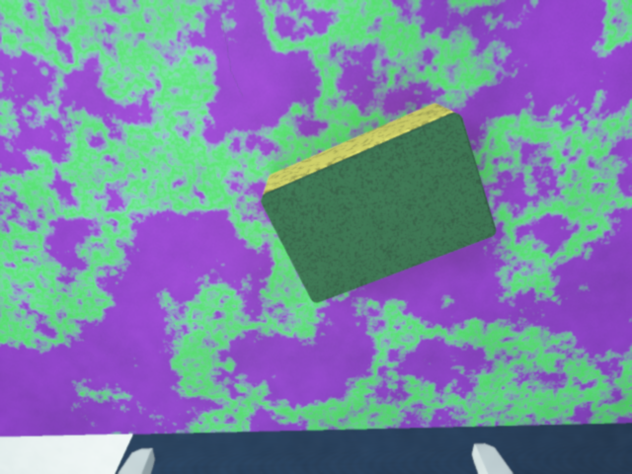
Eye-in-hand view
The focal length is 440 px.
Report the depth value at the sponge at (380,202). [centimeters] 20.4 centimeters
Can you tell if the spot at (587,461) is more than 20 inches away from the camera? yes
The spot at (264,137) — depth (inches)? 9.1 inches
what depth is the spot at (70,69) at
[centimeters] 21.8 centimeters
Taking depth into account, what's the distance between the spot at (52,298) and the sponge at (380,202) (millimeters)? 207 millimeters
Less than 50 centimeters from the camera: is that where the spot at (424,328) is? yes
